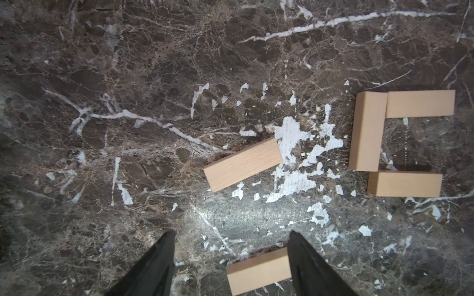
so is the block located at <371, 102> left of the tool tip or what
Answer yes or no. No
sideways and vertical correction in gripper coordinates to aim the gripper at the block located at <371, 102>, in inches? Go 6.5 inches right and 1.8 inches up.
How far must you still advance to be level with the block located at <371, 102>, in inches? 5.3 inches along the approach axis.
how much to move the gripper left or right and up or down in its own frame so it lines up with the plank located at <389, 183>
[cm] Move the gripper 19.7 centimeters right and 4.2 centimeters down.
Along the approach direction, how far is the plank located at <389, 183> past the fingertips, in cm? I'd say 10.4 centimeters.
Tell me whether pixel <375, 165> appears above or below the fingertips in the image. Pixel <375, 165> appears above the fingertips in the image.
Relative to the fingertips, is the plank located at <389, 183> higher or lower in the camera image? The plank located at <389, 183> is higher in the camera image.
